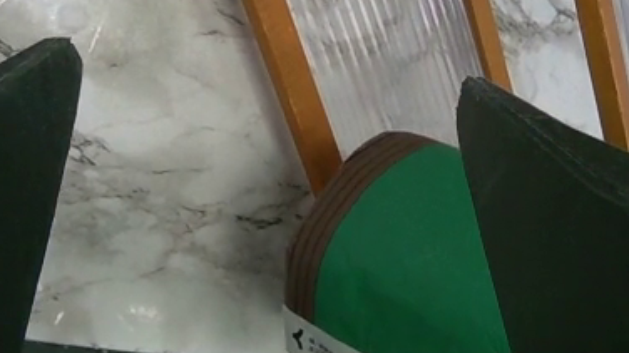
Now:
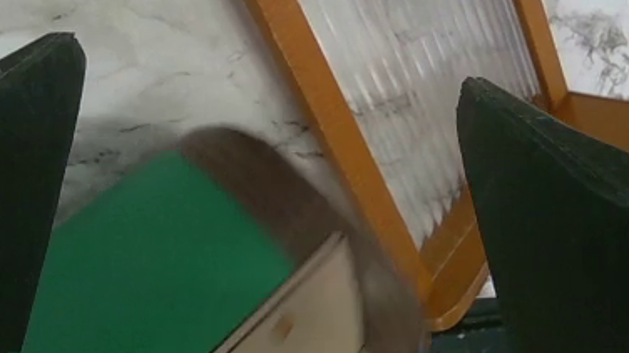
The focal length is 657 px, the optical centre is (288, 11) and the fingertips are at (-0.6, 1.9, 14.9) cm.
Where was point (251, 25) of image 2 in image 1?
[270, 93]
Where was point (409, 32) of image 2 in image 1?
[400, 117]
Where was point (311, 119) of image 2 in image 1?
[312, 185]
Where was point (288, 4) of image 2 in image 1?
[304, 75]
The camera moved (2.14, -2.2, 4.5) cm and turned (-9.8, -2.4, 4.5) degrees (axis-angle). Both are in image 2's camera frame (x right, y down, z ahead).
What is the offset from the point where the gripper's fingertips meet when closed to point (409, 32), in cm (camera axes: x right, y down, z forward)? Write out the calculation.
Match in image 1: (400, 117)
Lens distortion: small
Corrected for the turn = (400, 117) rotated by (9.8, 2.4, -4.5) degrees = (431, -6)
Parallax in y = -6 - 32 = -38 px
Pixels from centre = -6 - 11 = -17 px
Depth = (focal length * move down - pixels from centre * move ahead) / parallax = (657 * (-2.2) - (-17) * 4.5) / (-38) = (-1445.4 - (-76.5)) / (-38) = -1368.9 / (-38) = 36.0 cm
Right of the camera = (x - centre x) * depth / focal length = (409 - 288) * 36.0 / 657 = 6.6 cm
Down from the camera = (y - centre y) * depth / focal length = (32 - 11) * 36.0 / 657 = 1.2 cm
From the fingertips = (right, down, depth) - fingertips = (6.6, 1.2, 36.0) - (-0.6, 1.9, 14.9) = (7.2, -0.7, 21.1) cm
Would closing now pinch that exact spot? no
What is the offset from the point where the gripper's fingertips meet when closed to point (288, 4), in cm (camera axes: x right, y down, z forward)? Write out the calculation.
Match in image 1: (304, 75)
Lens distortion: small
Corrected for the turn = (304, 75) rotated by (9.8, 2.4, -4.5) degrees = (332, -40)
Parallax in x = 332 - 288 = 44 px
Pixels from centre = 332 - 288 = 44 px
Depth = (focal length * move right - pixels from centre * move ahead) / parallax = (657 * 2.14 - 44 * 4.5) / 44 = (1405.98 - 198) / 44 = 1207.98 / 44 = 27.5 cm
Right of the camera = (x - centre x) * depth / focal length = (288 - 288) * 27.5 / 657 = 0.0 cm
Down from the camera = (y - centre y) * depth / focal length = (4 - 11) * 27.5 / 657 = -0.3 cm
From the fingertips = (right, down, depth) - fingertips = (0.0, -0.3, 27.5) - (-0.6, 1.9, 14.9) = (0.6, -2.2, 12.6) cm
Would closing now pinch that exact spot? no
